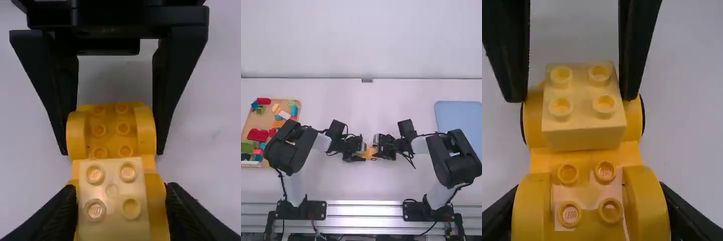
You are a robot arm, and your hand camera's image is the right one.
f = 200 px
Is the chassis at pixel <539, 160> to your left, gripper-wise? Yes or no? yes
